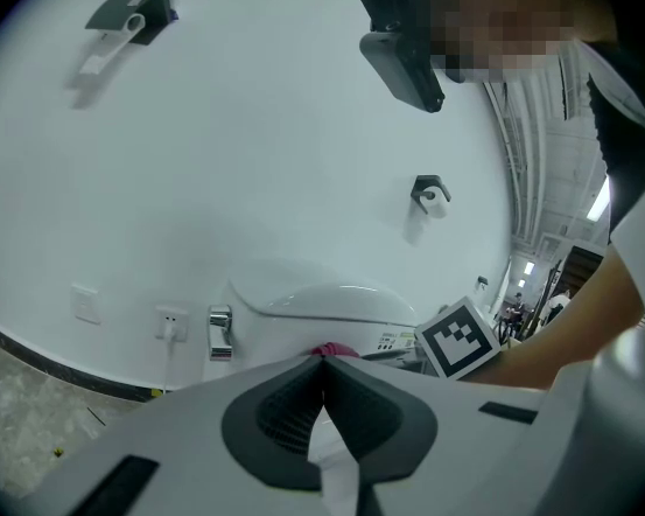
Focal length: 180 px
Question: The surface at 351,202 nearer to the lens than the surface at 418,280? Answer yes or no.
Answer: yes

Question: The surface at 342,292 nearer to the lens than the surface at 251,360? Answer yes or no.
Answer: no

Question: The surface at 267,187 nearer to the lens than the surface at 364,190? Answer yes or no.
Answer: yes

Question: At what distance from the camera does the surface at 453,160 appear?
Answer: About 30.6 inches.

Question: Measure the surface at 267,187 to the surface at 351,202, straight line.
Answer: Best guess: 10.2 inches.

